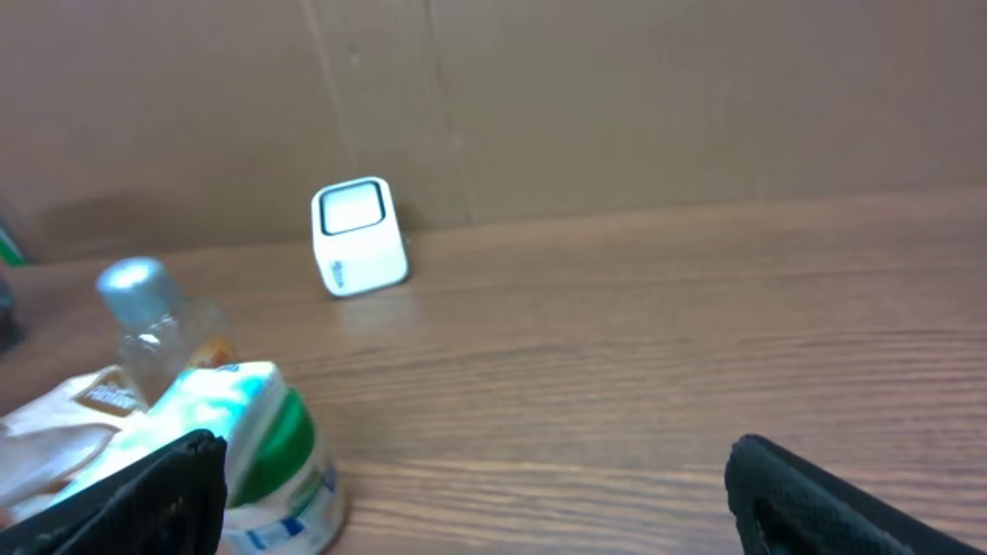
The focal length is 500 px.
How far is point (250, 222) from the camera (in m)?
0.726
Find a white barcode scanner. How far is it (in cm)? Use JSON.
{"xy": [358, 245], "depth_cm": 51.9}
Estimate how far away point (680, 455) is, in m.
0.295
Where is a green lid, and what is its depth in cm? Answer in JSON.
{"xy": [286, 447], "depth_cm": 24.9}
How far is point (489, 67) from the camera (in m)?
0.552
